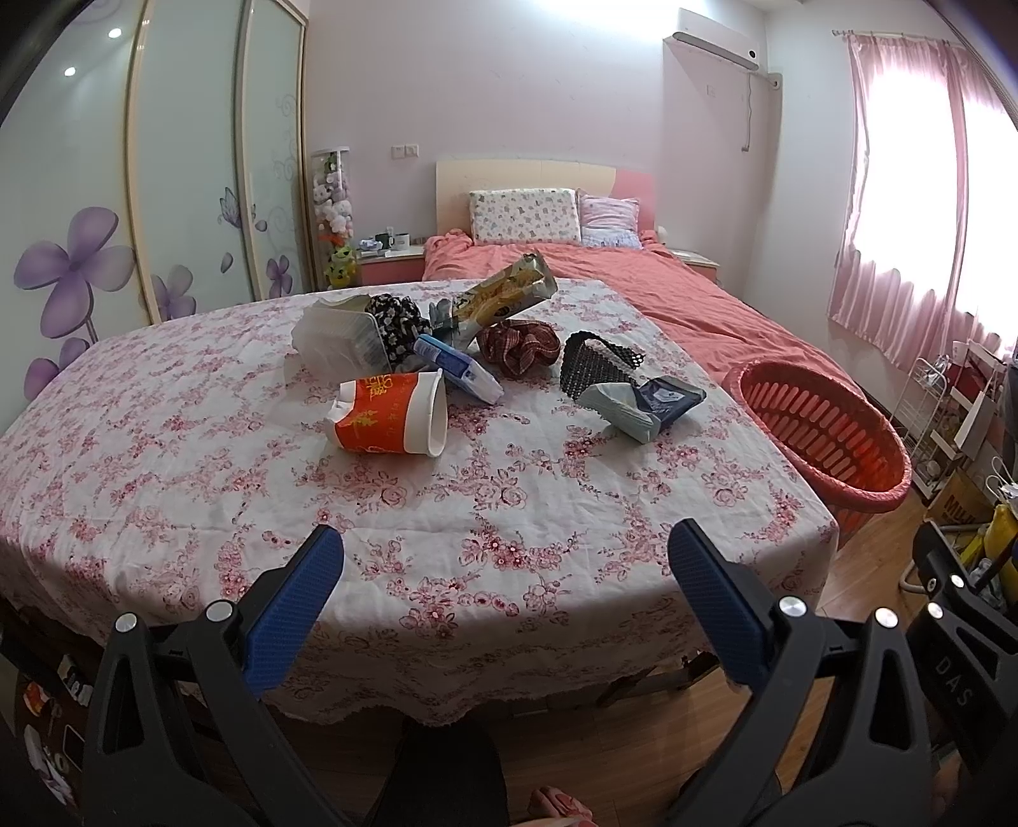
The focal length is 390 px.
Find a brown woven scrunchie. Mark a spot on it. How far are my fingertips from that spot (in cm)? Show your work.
Where the fingertips would meet: at (506, 518), depth ≈ 13.1 cm
Brown woven scrunchie: at (510, 345), depth ≈ 36.2 cm
Ahead = object depth - fingertip depth = 36.2 - 13.1 = 23.1 cm
Right of the fingertips ≈ 0.4 cm
Down from the fingertips ≈ -10.0 cm
Total distance = √(ahead² + right² + down²) = √(23.1² + 0.4² + (-10.0)²) = 25.2 cm
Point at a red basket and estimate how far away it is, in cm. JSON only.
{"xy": [807, 400], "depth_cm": 46.2}
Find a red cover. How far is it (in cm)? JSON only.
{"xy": [716, 328], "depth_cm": 124.6}
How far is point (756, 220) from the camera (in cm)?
259.0
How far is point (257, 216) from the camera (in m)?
1.504
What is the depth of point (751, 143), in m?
2.183
